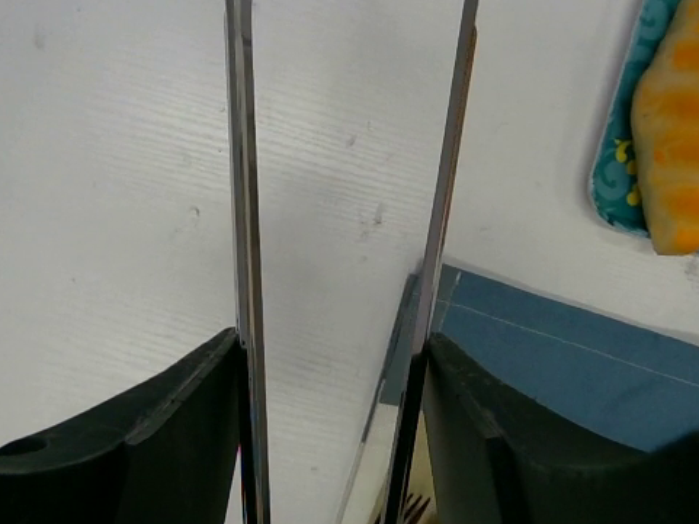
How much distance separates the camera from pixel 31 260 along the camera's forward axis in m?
0.291

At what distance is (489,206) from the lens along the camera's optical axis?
0.311m

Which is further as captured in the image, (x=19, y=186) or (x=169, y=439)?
(x=19, y=186)

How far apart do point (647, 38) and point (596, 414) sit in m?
0.213

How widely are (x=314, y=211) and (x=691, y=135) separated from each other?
0.189 metres

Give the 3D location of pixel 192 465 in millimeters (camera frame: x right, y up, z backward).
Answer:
(-28, -36, -100)

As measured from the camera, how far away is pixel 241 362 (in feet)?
0.468

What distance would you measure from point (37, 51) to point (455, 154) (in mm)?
216

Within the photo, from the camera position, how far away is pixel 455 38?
29.9 centimetres

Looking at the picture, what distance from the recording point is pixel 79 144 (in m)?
0.287

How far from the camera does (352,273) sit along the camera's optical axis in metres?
0.308

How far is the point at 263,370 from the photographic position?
302 mm

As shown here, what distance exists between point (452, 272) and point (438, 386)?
0.650 feet

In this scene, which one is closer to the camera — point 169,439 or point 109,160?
point 169,439

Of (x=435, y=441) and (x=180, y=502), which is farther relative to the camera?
(x=435, y=441)

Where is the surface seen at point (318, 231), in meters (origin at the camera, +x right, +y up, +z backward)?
(-0.016, 0.016, -0.304)

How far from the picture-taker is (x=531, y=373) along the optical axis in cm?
32.2

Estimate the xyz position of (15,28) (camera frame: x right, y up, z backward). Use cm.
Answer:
(-16.2, 11.4, -27.8)

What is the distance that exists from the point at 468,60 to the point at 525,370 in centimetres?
17.4

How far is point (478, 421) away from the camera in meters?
0.085

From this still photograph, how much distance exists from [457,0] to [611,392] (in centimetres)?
23.6

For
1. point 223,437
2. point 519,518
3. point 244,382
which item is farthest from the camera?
point 244,382

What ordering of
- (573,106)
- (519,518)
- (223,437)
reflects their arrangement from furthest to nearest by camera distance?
(573,106) → (223,437) → (519,518)
